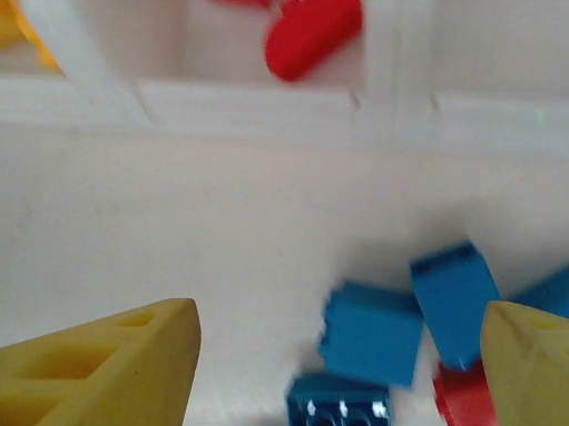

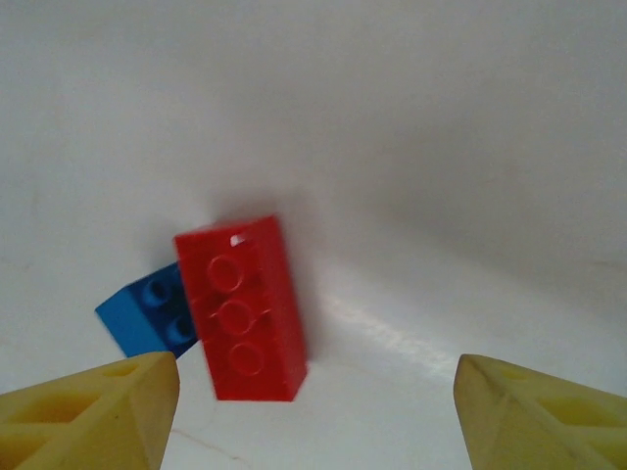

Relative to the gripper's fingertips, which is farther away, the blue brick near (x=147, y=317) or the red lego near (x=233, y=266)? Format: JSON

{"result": "blue brick"}

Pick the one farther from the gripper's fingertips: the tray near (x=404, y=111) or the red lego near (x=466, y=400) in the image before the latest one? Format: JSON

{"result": "red lego"}

